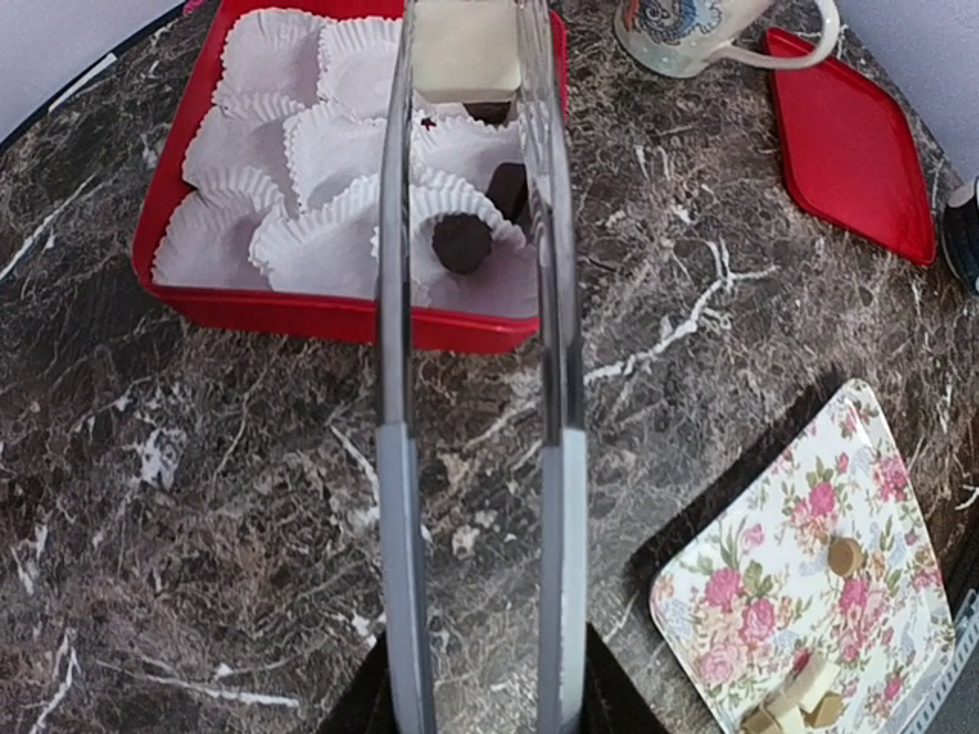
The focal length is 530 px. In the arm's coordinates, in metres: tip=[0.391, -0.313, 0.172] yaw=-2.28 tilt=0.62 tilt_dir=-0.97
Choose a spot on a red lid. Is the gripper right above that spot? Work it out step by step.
Red lid: at (851, 164)
Where the gripper would land: (427, 539)
Error right in the image: about 0.334 m
Error up in the image: about 0.255 m
Image right, in the arm's axes = (cos(yaw), sin(yaw)) = (cos(-2.28), sin(-2.28)) = (-0.651, -0.759)
Image up, in the arm's axes = (-sin(yaw), cos(yaw)) = (0.759, -0.651)
Move = error right * image right + error up * image up = 0.334 * (-0.651, -0.759) + 0.255 * (0.759, -0.651) = (-0.024, -0.420) m
New position = tip + move = (0.391, -0.313) + (-0.024, -0.420) = (0.367, -0.733) m
Length of the move = sqrt((-0.024)^2 + (-0.420)^2) = 0.421 m
Lined up (within 0.02 m)? 0.421 >= 0.02, so no
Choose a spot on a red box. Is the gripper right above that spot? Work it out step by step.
Red box: at (344, 320)
Where the gripper would land: (427, 539)
Error right in the image: about -0.037 m
Error up in the image: about 0.096 m
Image right, in the arm's axes = (cos(yaw), sin(yaw)) = (cos(-2.28), sin(-2.28)) = (-0.651, -0.759)
Image up, in the arm's axes = (-sin(yaw), cos(yaw)) = (0.759, -0.651)
Move = error right * image right + error up * image up = -0.037 * (-0.651, -0.759) + 0.096 * (0.759, -0.651) = (0.097, -0.034) m
New position = tip + move = (0.391, -0.313) + (0.097, -0.034) = (0.488, -0.347) m
Length of the move = sqrt(0.097^2 + (-0.034)^2) = 0.103 m
Lined up (within 0.02 m)? 0.103 >= 0.02, so no
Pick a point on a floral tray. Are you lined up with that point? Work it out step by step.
Floral tray: at (750, 600)
Where the gripper would land: (427, 539)
Error right in the image: about 0.186 m
Error up in the image: about -0.052 m
Image right, in the arm's axes = (cos(yaw), sin(yaw)) = (cos(-2.28), sin(-2.28)) = (-0.651, -0.759)
Image up, in the arm's axes = (-sin(yaw), cos(yaw)) = (0.759, -0.651)
Move = error right * image right + error up * image up = 0.186 * (-0.651, -0.759) + (-0.052) * (0.759, -0.651) = (-0.161, -0.107) m
New position = tip + move = (0.391, -0.313) + (-0.161, -0.107) = (0.230, -0.420) m
Length of the move = sqrt((-0.161)^2 + (-0.107)^2) = 0.193 m
Lined up (within 0.02 m)? 0.193 >= 0.02, so no
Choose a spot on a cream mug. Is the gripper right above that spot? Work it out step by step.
Cream mug: at (675, 37)
Where the gripper would land: (427, 539)
Error right in the image: about 0.145 m
Error up in the image: about 0.288 m
Image right, in the arm's axes = (cos(yaw), sin(yaw)) = (cos(-2.28), sin(-2.28)) = (-0.651, -0.759)
Image up, in the arm's axes = (-sin(yaw), cos(yaw)) = (0.759, -0.651)
Move = error right * image right + error up * image up = 0.145 * (-0.651, -0.759) + 0.288 * (0.759, -0.651) = (0.124, -0.298) m
New position = tip + move = (0.391, -0.313) + (0.124, -0.298) = (0.515, -0.611) m
Length of the move = sqrt(0.124^2 + (-0.298)^2) = 0.323 m
Lined up (within 0.02 m)? 0.323 >= 0.02, so no
